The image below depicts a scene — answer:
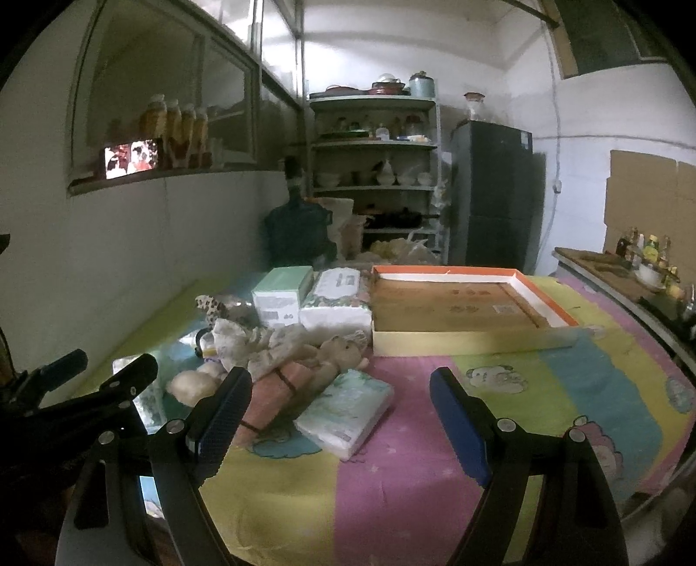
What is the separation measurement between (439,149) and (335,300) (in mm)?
1928

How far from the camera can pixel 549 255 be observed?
66.60 inches

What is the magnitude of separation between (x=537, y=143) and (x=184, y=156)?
2479 mm

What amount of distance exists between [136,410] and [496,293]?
51.7 cm

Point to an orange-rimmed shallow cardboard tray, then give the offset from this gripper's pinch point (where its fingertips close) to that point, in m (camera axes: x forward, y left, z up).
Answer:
[461,305], offset (0.274, -0.191, 0.024)

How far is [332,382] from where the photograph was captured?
0.817 ft

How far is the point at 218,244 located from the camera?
0.71 meters

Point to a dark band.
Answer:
[285, 379]

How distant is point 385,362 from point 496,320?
0.647 ft

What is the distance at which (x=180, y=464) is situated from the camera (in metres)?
0.05

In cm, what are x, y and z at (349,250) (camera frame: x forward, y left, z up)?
(158.0, -4.1, 27.9)

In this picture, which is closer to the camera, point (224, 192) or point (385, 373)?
point (385, 373)

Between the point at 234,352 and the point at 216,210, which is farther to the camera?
the point at 216,210

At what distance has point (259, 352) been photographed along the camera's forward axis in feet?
0.88

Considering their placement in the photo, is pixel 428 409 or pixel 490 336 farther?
pixel 490 336

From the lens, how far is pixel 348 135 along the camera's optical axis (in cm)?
176.7

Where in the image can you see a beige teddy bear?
[339, 355]

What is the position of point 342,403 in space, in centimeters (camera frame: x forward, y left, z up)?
(21.1, 0.1, -8.8)

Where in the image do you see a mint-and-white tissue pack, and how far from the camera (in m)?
(346, 412), 0.202 m

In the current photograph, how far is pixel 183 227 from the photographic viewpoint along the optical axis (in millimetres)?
541

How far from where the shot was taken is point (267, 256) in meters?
1.12
